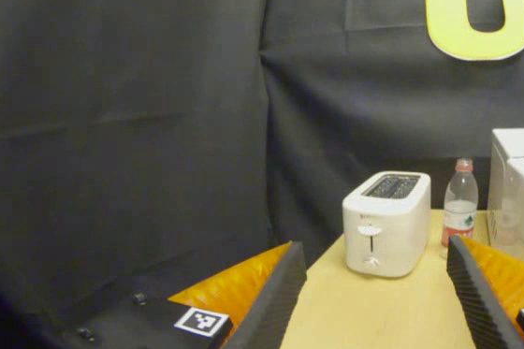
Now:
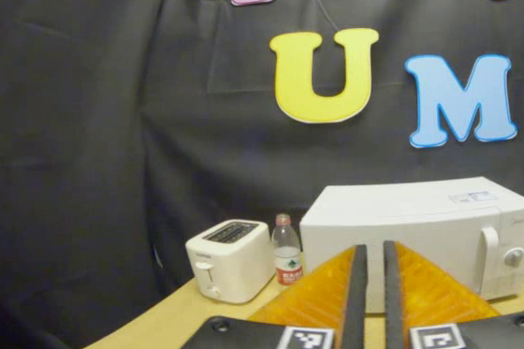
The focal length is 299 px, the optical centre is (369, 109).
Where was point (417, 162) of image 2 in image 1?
out of view
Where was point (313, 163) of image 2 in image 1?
[467, 107]
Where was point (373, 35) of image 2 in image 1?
out of view
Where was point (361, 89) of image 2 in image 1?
[522, 25]
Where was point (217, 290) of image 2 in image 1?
[376, 262]
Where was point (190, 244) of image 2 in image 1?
[348, 203]
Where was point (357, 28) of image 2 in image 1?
out of view
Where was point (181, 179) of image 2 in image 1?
[312, 129]
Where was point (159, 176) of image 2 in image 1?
[284, 127]
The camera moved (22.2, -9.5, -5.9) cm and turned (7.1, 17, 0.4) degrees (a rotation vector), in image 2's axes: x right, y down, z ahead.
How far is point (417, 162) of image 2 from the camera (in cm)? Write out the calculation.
In image 1: out of view, so can't triangulate
Depth by eye: about 93.2 cm
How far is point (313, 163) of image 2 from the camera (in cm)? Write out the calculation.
In image 1: (467, 107)
Lens distortion: too large to triangulate
Depth by eye: about 91.0 cm
